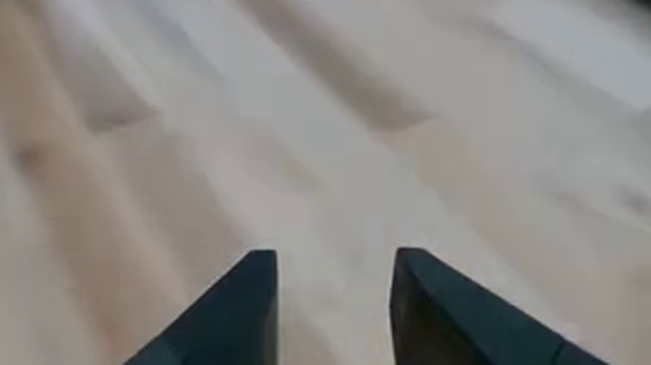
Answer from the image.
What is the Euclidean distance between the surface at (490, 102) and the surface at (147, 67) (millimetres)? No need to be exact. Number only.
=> 209
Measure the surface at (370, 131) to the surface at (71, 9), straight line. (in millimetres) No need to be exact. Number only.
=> 240
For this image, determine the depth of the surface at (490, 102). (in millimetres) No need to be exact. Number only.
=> 423
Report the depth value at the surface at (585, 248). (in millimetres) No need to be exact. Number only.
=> 348
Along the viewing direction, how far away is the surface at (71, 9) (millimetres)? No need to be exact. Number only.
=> 491
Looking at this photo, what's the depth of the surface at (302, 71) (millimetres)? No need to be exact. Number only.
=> 442
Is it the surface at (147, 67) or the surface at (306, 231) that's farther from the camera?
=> surface at (147, 67)
